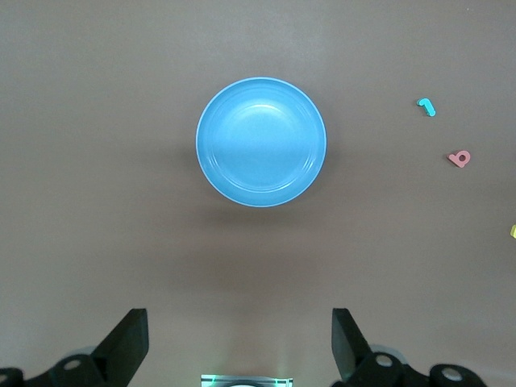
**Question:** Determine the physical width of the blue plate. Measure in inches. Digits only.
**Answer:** 7.8

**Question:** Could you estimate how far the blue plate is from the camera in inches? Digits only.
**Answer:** 19.4

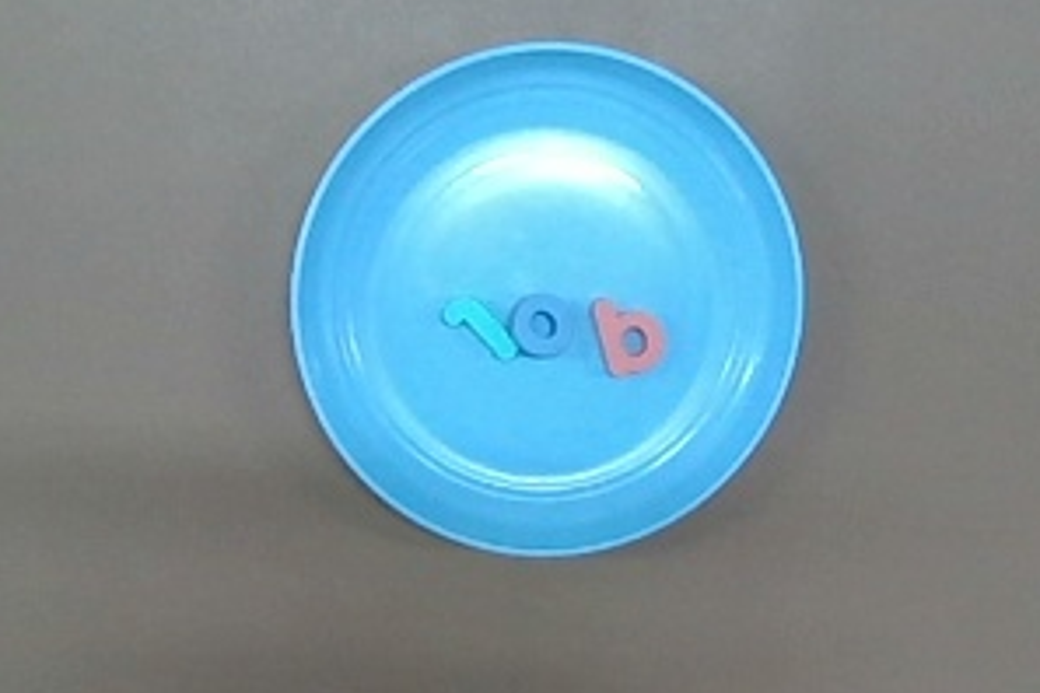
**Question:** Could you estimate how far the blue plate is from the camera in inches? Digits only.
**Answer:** 21.2

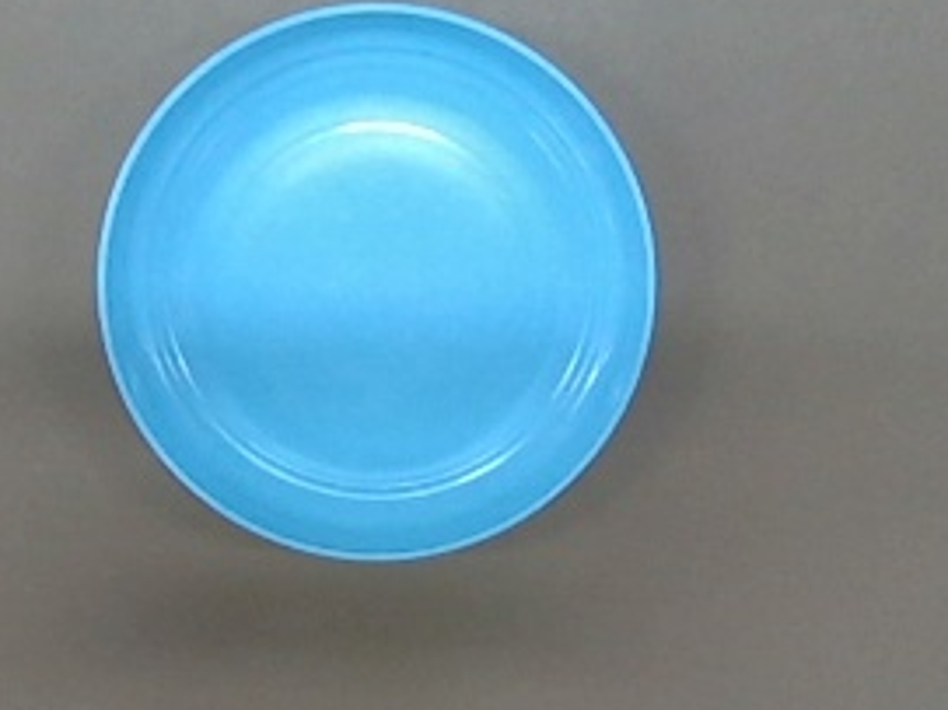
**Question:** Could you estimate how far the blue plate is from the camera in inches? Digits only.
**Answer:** 19.6

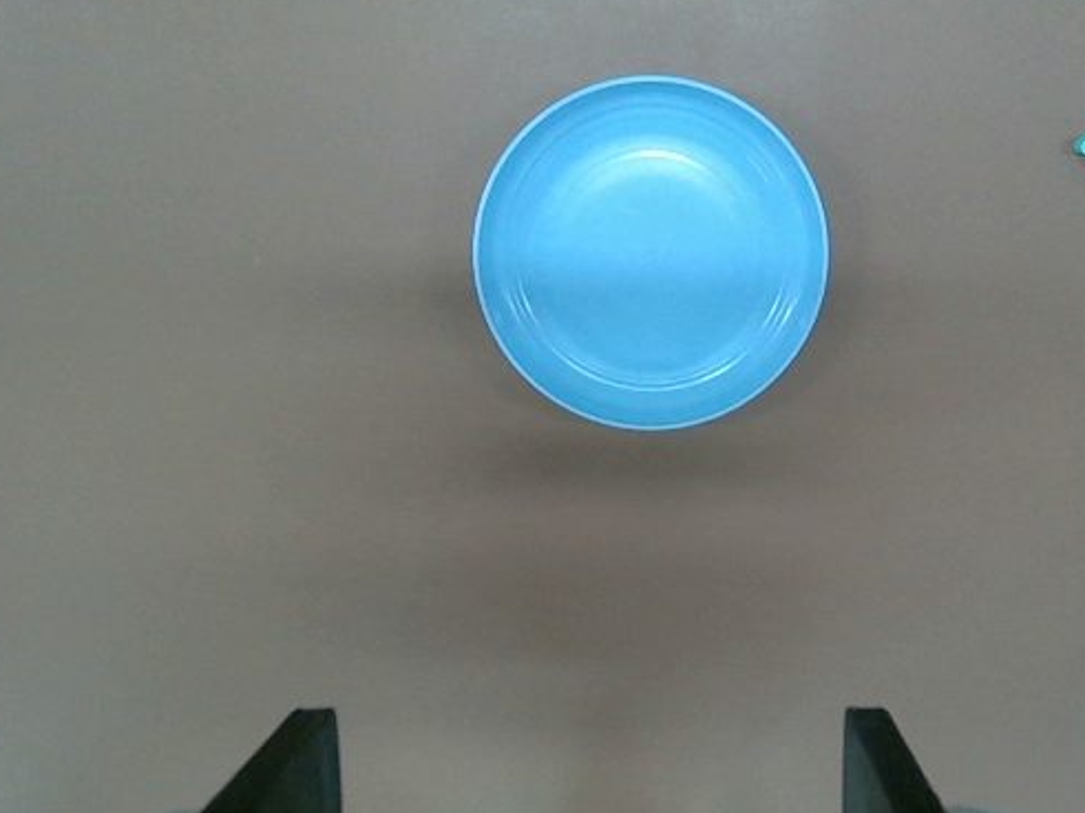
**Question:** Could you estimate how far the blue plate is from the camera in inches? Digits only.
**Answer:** 19.3

